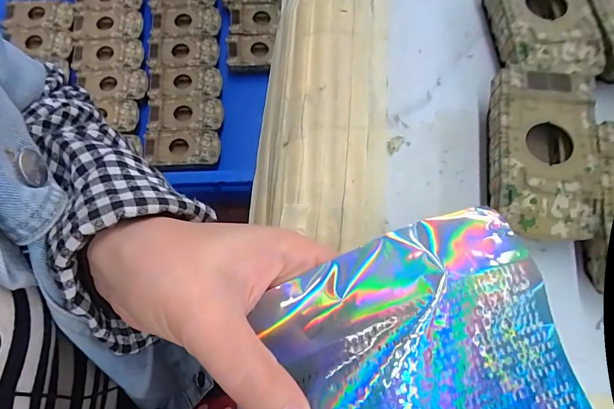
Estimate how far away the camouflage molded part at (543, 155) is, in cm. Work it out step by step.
Endpoints: (543, 72), (543, 240)
True span ≈ 9.4 cm
Apparent span = 240 - 72 = 168 px
Focal length ≈ 370 px
Distance = focal length * true span / apparent span = 370 * 9.4 / 168 = 20.7 cm
